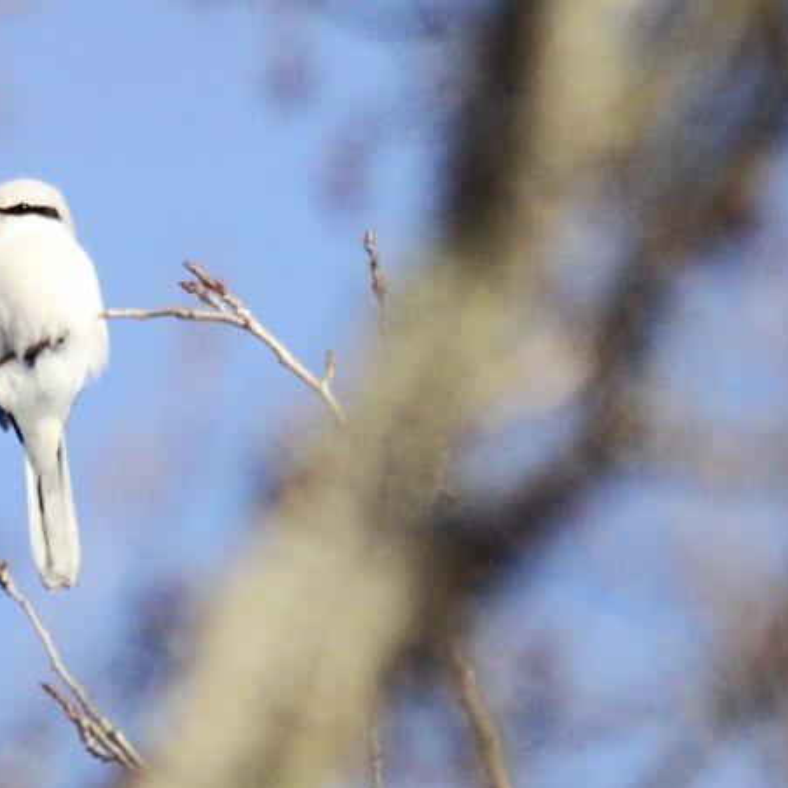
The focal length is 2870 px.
- the bird at <35, 350> depth estimate (m): 1.62
